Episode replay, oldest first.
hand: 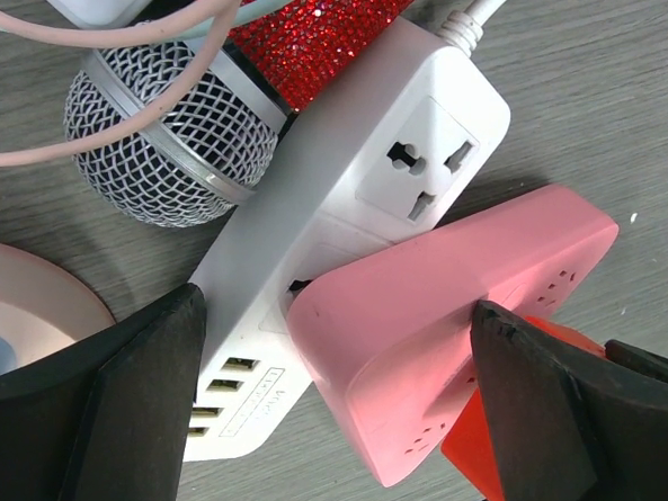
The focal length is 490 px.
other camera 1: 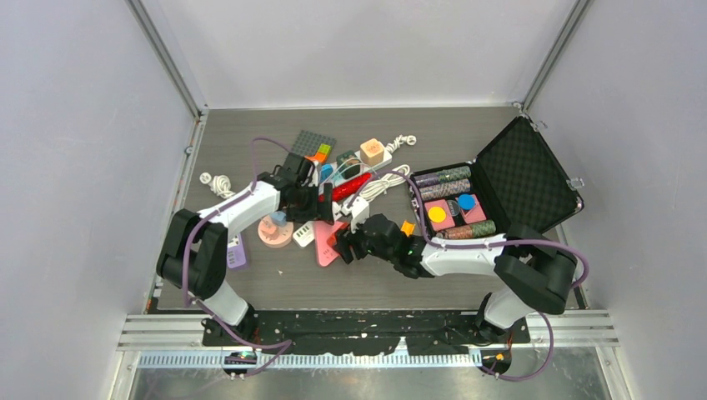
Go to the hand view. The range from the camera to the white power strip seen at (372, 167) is 13 cm.
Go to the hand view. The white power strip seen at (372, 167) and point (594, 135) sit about 12 cm from each other.
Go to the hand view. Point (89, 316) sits 16 cm from the camera.
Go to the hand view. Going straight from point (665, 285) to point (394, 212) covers 21 cm.
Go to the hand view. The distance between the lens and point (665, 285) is 26 cm.
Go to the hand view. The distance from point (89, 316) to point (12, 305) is 3 cm.
